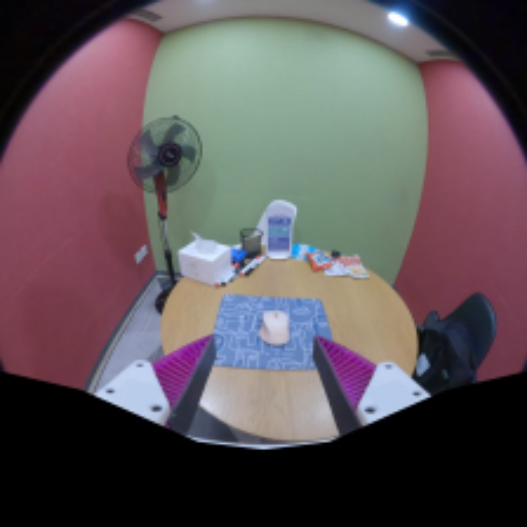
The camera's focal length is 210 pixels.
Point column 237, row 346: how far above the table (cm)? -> 0.0cm.
